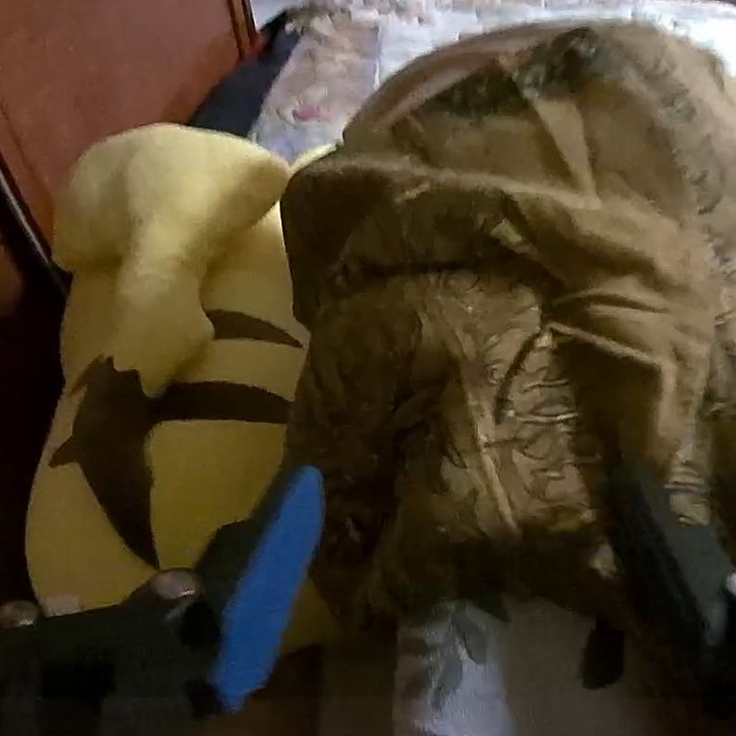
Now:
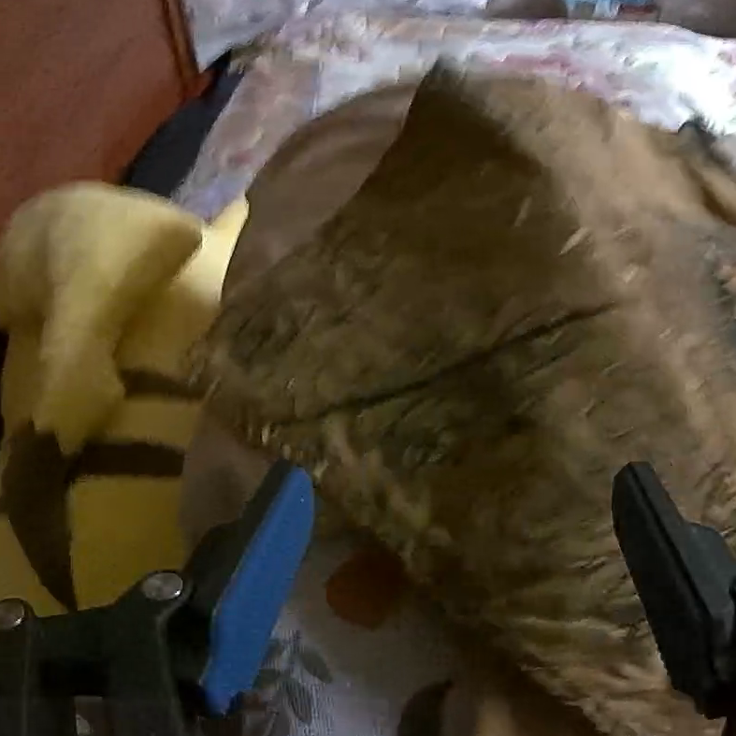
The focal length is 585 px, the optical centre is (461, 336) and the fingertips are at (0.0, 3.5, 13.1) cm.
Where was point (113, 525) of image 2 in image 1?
[200, 471]
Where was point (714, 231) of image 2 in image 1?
out of view
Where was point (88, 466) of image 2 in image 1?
[172, 408]
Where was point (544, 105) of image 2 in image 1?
[667, 51]
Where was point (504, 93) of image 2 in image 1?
[629, 37]
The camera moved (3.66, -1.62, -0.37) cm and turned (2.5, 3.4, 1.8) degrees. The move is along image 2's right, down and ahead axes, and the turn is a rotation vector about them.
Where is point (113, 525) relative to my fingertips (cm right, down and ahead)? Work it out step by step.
In image 1: (200, 471)
Lens distortion: too large to triangulate
Depth by eye: about 22.9 cm
Right of the camera: about -16.3 cm
Down from the camera: about 8.9 cm
From the fingertips = (right, down, depth) - fingertips = (-16.3, 8.9, 22.9) - (0.0, 3.5, 13.1) = (-16.3, 5.4, 9.8) cm
Between the fingers? no
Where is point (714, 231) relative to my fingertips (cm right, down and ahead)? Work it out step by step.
In image 1: out of view, so can't triangulate
Depth by eye: about 22.4 cm
Right of the camera: about 10.5 cm
Down from the camera: about -4.4 cm
From the fingertips = (right, down, depth) - fingertips = (10.5, -4.4, 22.4) - (0.0, 3.5, 13.1) = (10.5, -7.9, 9.3) cm
Between the fingers? no
